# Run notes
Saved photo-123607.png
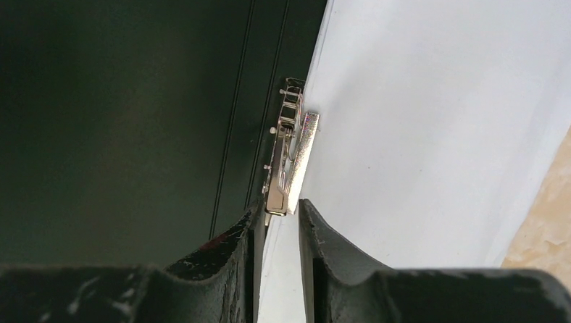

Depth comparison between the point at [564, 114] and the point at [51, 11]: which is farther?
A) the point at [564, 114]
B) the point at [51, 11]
A)

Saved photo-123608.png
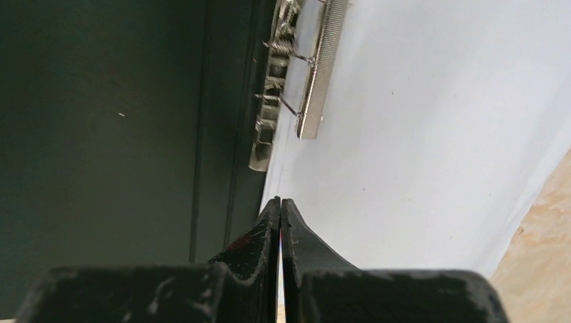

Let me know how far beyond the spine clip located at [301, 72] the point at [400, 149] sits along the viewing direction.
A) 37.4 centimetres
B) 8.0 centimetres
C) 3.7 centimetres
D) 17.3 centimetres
C)

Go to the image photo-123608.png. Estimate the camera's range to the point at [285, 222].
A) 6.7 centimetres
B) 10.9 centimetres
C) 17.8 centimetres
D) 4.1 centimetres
B)

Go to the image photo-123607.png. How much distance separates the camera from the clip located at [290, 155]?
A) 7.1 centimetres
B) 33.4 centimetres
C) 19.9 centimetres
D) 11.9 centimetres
C)

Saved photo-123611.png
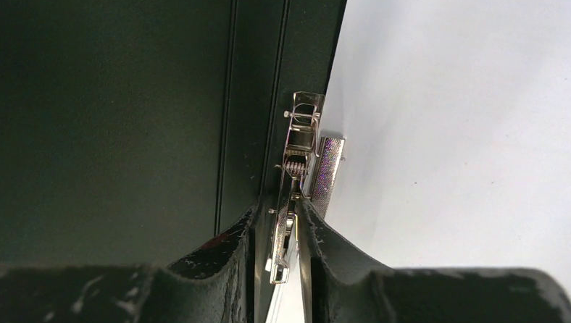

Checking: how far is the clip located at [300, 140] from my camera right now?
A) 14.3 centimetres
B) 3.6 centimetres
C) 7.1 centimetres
A)

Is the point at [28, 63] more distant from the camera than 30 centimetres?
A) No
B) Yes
A)

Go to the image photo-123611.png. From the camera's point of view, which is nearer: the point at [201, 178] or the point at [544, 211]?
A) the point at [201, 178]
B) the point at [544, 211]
A)

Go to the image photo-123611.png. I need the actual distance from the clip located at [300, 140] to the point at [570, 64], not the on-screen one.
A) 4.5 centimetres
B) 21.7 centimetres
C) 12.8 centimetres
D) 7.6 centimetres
C)

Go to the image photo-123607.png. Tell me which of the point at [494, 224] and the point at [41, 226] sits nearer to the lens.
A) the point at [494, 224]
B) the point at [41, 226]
B)

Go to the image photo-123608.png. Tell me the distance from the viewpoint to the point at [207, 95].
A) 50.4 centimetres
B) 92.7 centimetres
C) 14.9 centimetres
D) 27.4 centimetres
C)

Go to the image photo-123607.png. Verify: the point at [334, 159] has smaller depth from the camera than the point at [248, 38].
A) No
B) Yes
A)

